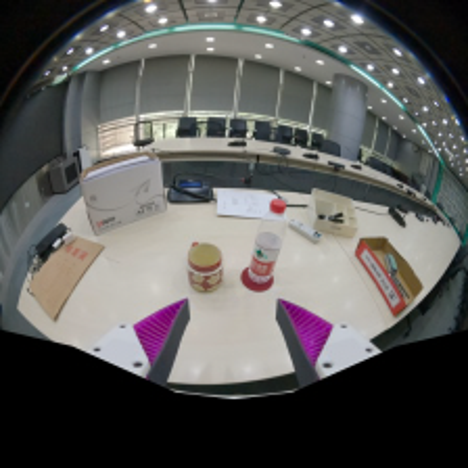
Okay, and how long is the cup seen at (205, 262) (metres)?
Maybe 0.116 m.
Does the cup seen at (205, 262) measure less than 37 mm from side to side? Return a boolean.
False
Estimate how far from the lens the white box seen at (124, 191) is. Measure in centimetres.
Maybe 54.0 cm.
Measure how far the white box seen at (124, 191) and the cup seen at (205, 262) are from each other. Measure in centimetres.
Roughly 41.1 cm in a straight line.
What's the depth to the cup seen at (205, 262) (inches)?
The depth is 15.5 in.
